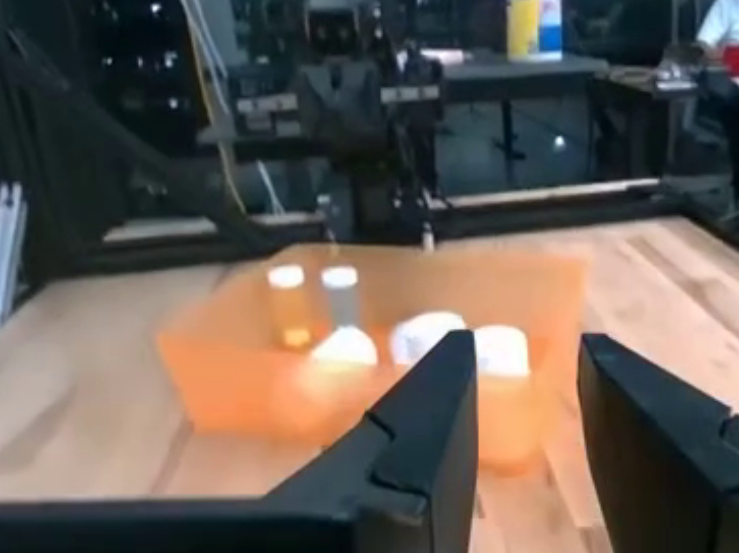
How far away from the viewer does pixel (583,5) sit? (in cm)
337.8

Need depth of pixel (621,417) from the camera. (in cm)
8.0

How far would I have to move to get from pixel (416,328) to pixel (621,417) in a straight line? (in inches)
12.5

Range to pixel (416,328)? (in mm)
397

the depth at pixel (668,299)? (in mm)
548

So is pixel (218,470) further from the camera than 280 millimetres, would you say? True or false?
true

